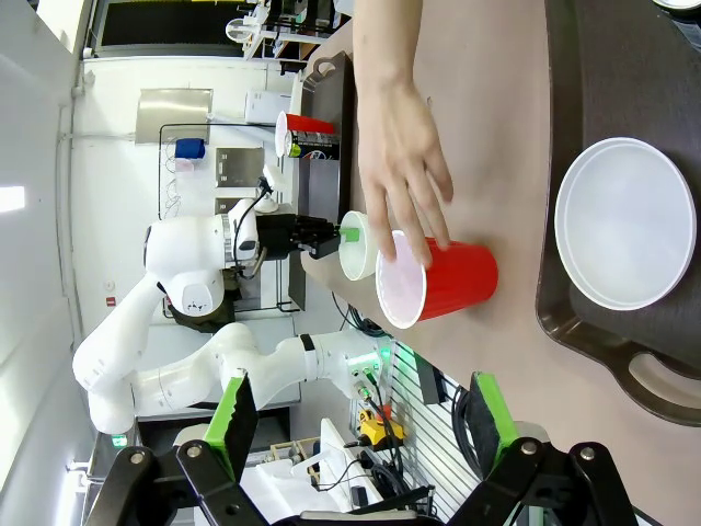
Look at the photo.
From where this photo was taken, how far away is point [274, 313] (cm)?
About 444.8cm.
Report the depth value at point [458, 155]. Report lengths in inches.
About 17.9in.
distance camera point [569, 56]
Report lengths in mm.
About 274mm.
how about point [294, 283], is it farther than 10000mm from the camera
No.
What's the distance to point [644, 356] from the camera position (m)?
About 0.244m.
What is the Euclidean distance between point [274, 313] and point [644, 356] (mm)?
About 4369mm.
